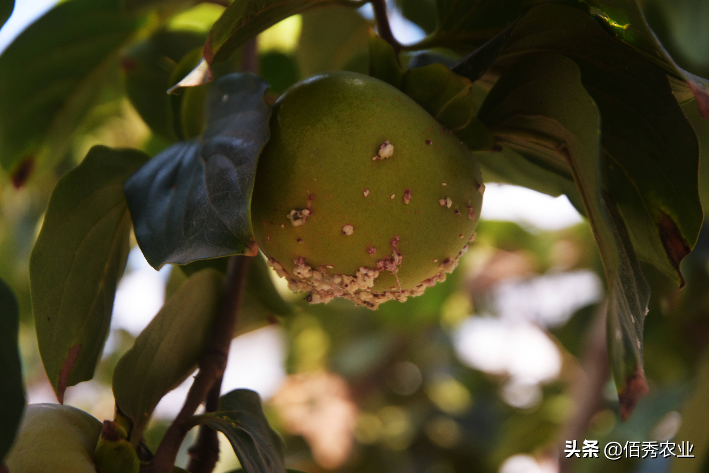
Operator: Would you mind estimating how wide the green persimmon fruit located at [361, 191] is? (in m)
Robot: 0.065 m
Operator: How far is the sunlit leaf located at [573, 150] from the green persimmon fruit located at [361, 191]? (in m)
Robot: 0.061 m
